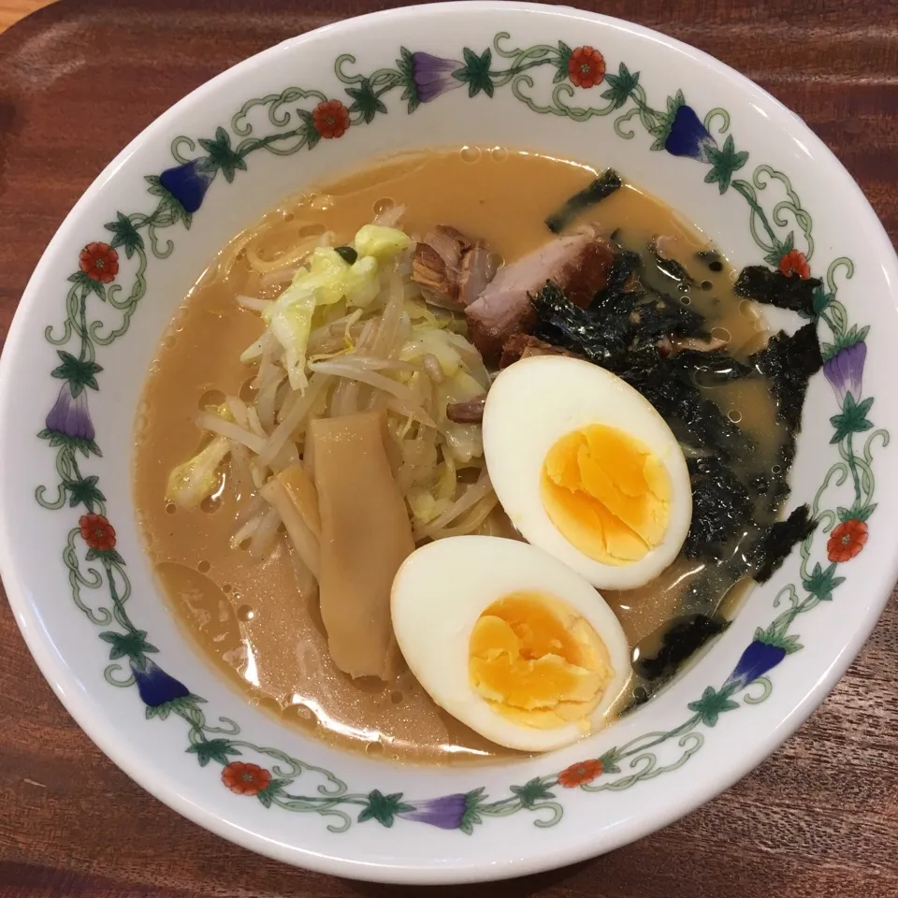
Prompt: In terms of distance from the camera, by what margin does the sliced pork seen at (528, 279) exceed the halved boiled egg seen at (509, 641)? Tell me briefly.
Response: By about 1.7 in.

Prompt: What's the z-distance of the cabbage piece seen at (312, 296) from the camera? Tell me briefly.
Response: Somewhere near 10.2 in.

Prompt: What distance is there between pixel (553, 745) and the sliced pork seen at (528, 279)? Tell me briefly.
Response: approx 4.4 in

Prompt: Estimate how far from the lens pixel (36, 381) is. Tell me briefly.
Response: Around 9.1 in.

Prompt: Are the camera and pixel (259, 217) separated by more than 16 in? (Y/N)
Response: N

